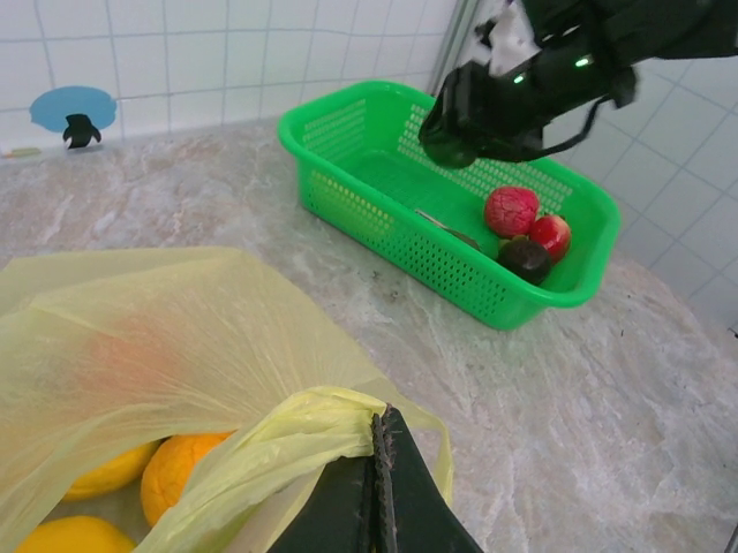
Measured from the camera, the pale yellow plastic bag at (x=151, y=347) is 0.25 m away.
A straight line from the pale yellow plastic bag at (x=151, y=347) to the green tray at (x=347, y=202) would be 0.28 m long.
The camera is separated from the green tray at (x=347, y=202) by 0.48 m.
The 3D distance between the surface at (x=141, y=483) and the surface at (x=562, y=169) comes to 0.56 m.
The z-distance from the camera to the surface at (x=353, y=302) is 0.47 m.
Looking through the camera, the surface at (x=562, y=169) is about 0.58 m away.
